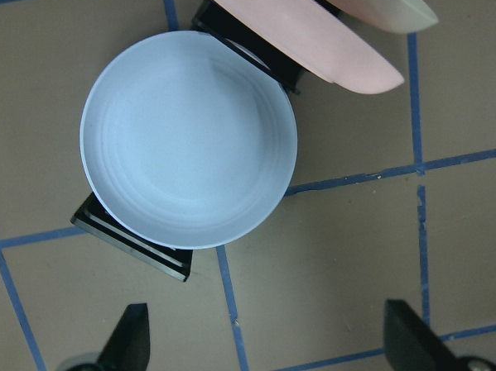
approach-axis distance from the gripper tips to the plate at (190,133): 244 millimetres
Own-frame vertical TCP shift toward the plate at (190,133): up
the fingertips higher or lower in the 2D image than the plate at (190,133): lower
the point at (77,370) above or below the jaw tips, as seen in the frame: below
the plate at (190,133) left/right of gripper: left
